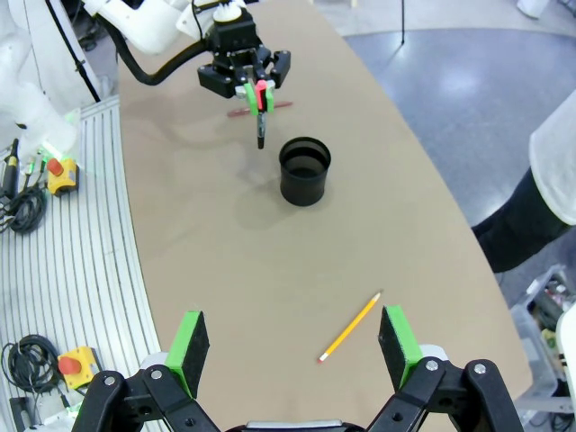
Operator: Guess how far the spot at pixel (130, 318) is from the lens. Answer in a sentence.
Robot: From where the picture was taken, the spot at pixel (130, 318) is about 63.7 cm away.
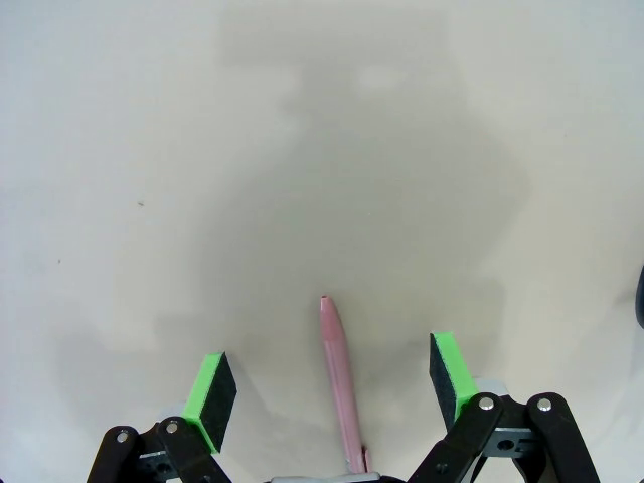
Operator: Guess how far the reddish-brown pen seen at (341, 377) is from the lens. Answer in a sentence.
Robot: From where the picture was taken, the reddish-brown pen seen at (341, 377) is about 15.6 cm away.
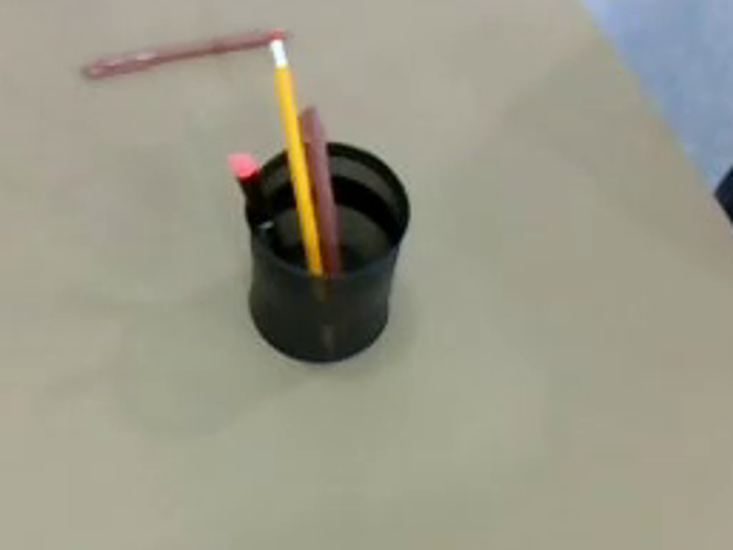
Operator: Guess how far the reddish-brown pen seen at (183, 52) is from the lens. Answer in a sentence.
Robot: From where the picture was taken, the reddish-brown pen seen at (183, 52) is about 69.5 cm away.
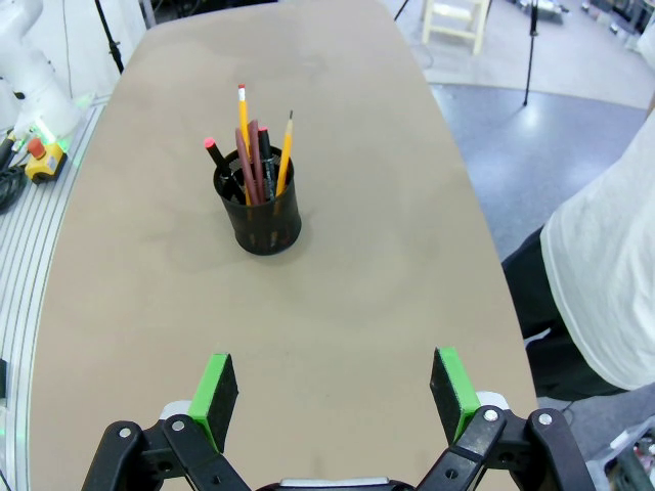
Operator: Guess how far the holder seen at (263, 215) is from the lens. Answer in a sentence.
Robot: From where the picture was taken, the holder seen at (263, 215) is about 36.7 cm away.
